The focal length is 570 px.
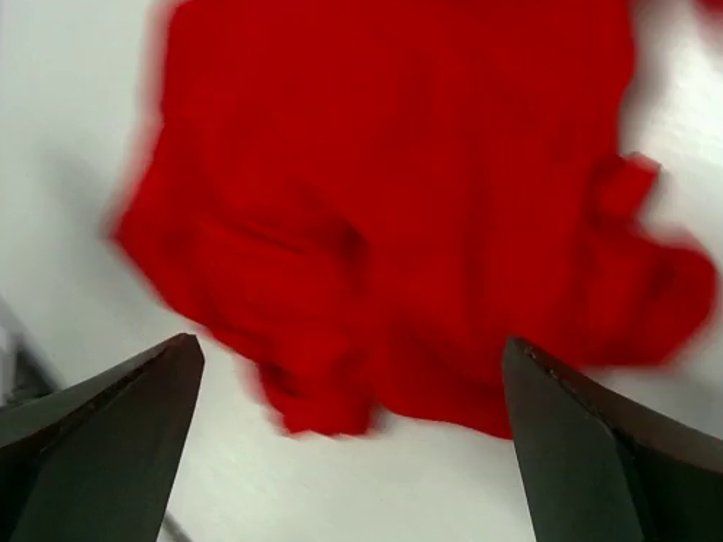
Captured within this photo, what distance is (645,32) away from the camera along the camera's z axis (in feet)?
0.723

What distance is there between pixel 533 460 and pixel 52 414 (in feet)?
0.311

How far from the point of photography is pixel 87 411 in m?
0.092

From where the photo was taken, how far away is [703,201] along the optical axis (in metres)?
0.212

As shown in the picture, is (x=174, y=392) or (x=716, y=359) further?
(x=716, y=359)

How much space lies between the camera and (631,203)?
0.218m

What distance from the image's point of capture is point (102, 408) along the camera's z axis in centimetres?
9.6

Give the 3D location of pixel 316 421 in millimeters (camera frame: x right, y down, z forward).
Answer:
(-25, 82, 306)

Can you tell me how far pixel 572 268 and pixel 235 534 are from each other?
0.330 m

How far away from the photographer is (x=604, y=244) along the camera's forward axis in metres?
0.218

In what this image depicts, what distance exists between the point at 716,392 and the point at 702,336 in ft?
0.074

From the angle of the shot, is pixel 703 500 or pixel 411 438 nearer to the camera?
pixel 703 500

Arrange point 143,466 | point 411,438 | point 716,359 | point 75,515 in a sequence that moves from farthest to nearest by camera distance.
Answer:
point 411,438 → point 716,359 → point 143,466 → point 75,515

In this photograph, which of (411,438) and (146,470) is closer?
(146,470)

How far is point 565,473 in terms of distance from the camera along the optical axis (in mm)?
102

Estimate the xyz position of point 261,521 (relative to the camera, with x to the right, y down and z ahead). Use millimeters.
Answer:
(-71, 178, 396)

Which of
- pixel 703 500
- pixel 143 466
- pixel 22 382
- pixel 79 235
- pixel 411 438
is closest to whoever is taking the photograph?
pixel 703 500

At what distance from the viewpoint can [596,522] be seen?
8.7cm

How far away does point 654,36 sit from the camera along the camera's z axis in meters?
0.219

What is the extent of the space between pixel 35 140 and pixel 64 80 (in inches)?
3.40

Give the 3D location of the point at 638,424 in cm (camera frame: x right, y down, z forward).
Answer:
(4.4, 2.4, 8.6)

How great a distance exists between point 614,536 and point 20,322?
0.694 meters

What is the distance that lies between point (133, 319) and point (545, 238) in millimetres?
373
